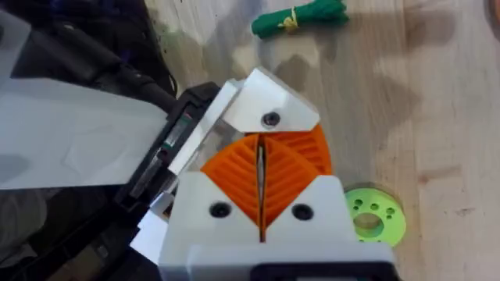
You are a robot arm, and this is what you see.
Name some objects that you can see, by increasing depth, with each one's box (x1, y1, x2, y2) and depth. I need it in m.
green cloth bundle: [252, 0, 348, 39]; 0.293 m
lime green plastic disc: [345, 188, 406, 247]; 0.355 m

